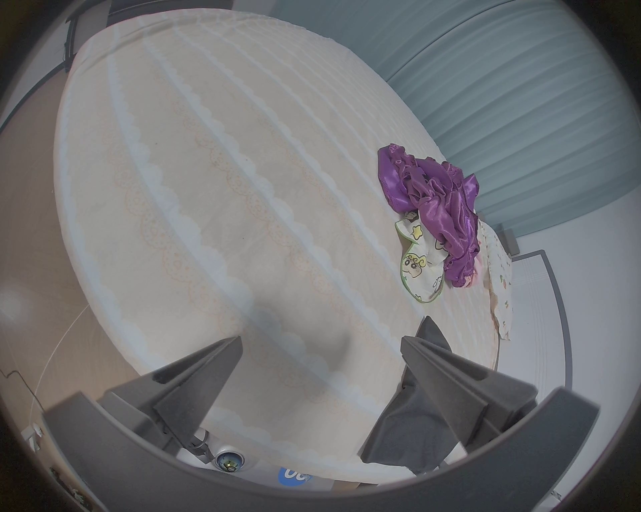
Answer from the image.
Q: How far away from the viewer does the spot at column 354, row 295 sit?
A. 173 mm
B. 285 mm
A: A
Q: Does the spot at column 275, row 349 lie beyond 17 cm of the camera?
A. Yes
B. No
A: B
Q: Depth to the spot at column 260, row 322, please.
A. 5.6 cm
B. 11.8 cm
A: B
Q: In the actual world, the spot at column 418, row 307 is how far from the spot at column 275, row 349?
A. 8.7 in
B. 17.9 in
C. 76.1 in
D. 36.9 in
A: A
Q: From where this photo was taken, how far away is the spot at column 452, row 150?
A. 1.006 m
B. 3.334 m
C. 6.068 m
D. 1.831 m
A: A
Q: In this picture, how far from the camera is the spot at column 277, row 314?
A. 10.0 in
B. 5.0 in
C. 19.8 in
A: B
